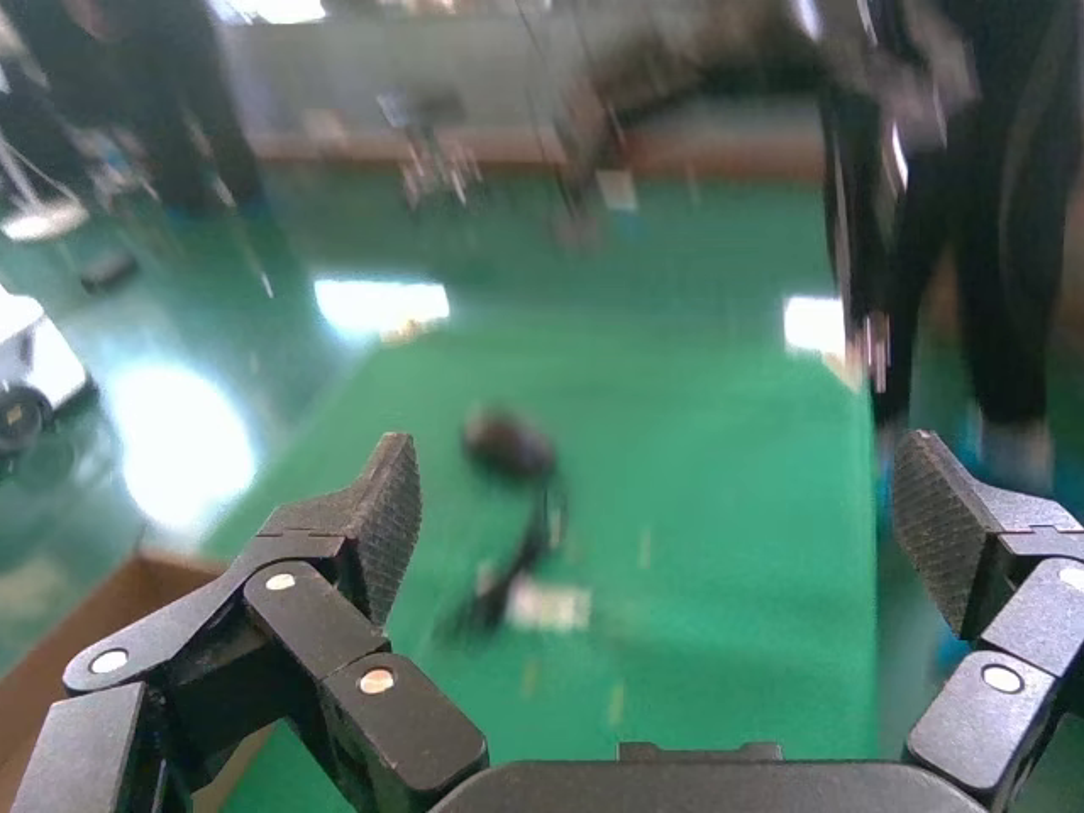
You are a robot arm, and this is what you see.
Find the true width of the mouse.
2.3 inches
